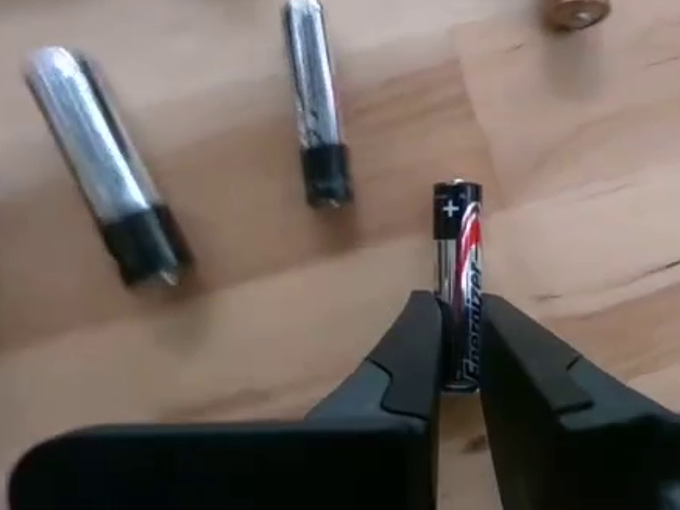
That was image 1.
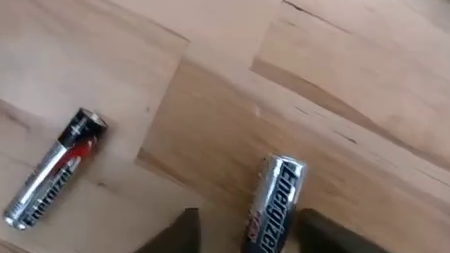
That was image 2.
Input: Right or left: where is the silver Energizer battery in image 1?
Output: Right
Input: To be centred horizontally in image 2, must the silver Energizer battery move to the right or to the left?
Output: Right
